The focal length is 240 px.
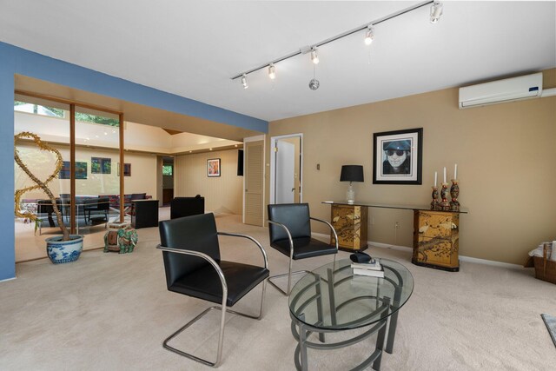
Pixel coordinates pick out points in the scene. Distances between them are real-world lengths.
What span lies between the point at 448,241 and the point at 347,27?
2.82 m

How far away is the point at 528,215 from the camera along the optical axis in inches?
120

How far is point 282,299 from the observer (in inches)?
90.6

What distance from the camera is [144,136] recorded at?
8.73 m

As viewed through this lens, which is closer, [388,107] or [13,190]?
[13,190]

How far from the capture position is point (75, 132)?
382 cm

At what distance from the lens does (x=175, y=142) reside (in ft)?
31.1

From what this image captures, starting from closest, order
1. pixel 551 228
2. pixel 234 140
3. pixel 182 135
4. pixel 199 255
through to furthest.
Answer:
pixel 199 255 < pixel 551 228 < pixel 234 140 < pixel 182 135

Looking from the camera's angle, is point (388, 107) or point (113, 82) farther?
point (388, 107)

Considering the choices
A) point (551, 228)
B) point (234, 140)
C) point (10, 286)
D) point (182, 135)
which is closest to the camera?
point (10, 286)

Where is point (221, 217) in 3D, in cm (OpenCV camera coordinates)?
(-181, 102, 757)

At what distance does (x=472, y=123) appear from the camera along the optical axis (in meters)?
3.38

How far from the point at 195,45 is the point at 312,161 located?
10.2 feet

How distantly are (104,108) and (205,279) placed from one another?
3.73 meters

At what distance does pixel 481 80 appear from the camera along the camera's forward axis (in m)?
3.23

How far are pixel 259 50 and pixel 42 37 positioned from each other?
2182 mm

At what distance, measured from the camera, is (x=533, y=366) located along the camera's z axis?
1474 millimetres

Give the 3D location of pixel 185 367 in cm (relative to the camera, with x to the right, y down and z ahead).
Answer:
(-56, 111, 145)

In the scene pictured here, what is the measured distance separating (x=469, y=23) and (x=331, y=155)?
2824 millimetres

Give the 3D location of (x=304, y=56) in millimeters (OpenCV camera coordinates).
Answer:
(302, -1473, 2707)

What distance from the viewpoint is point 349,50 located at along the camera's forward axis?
2.57m

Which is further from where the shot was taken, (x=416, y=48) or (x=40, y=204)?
(x=40, y=204)

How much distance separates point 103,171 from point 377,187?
16.4 feet
